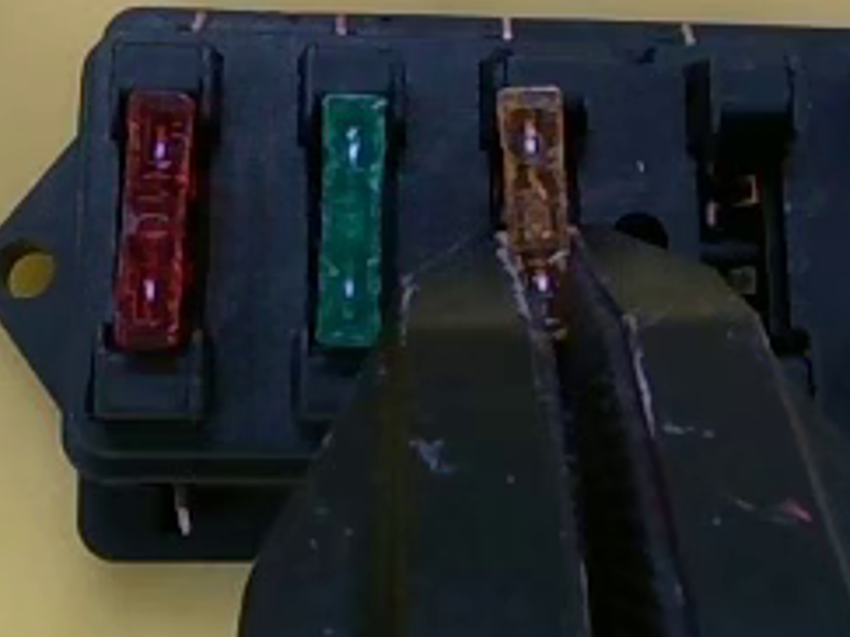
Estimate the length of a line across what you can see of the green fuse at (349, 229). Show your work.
Real span ≈ 2.1 cm
Edge pixels: (346, 349), (354, 97)
Span in the image = √((354 − 346)² + (349 − 97)²) = 252 px
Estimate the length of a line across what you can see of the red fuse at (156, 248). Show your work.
Real span ≈ 2.1 cm
Edge pixels: (149, 350), (168, 91)
Span in the image = √((168 − 149)² + (350 − 91)²) = 260 px
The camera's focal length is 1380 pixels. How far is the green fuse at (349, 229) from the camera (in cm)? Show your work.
Depth = focal length × real span / span in the image = 1380 × 2.1 / 252 = 11.5 cm
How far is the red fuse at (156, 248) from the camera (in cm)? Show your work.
Depth = focal length × real span / span in the image = 1380 × 2.1 / 260 = 11.1 cm
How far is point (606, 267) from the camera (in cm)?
9.3
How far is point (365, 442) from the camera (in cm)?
7.1
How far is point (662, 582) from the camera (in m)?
0.06
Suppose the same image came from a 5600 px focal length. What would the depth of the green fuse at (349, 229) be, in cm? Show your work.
Depth = focal length × real span / span in the image = 5600 × 2.1 / 252 = 46.7 cm
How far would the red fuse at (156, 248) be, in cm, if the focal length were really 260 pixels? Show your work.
Depth = focal length × real span / span in the image = 260 × 2.1 / 260 = 2.1 cm
